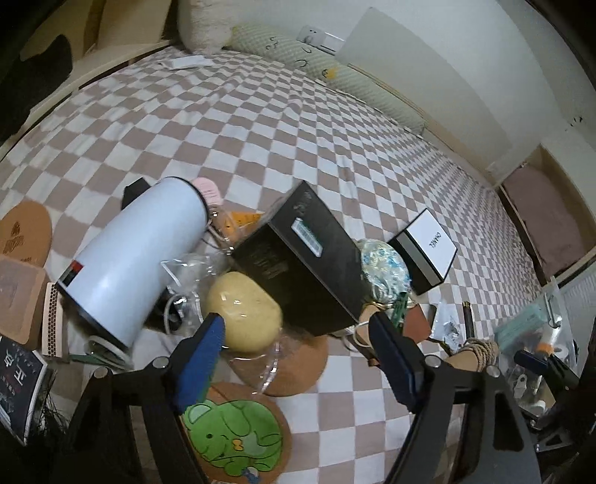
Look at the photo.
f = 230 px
(1) Has the spot at column 371, row 235 got more than 57 cm of space between it and the camera?
Solution: no
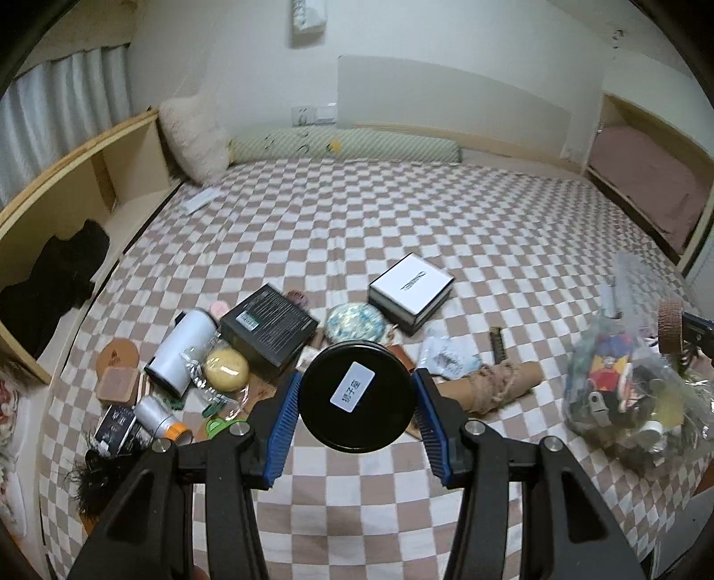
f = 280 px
(2) Has the spot at column 474, row 118 got more than 60 cm of space between it and the camera?
Solution: yes
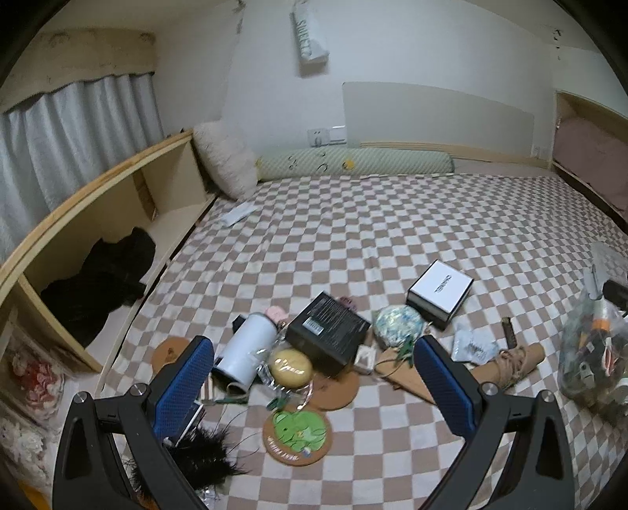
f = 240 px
(3) Has the spot at column 333, row 457 got more than 50 cm of space between it and the camera?
Solution: no
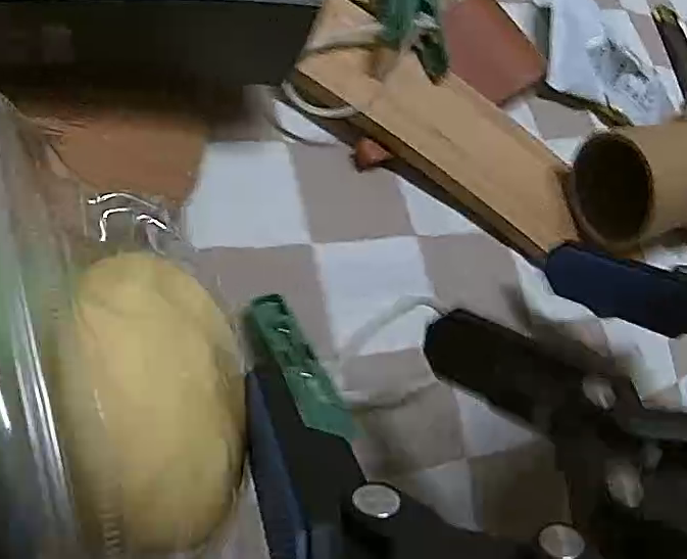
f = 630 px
(4) Has the spot at column 331, row 118 got more than 50 cm of space between it and the camera?
Solution: no
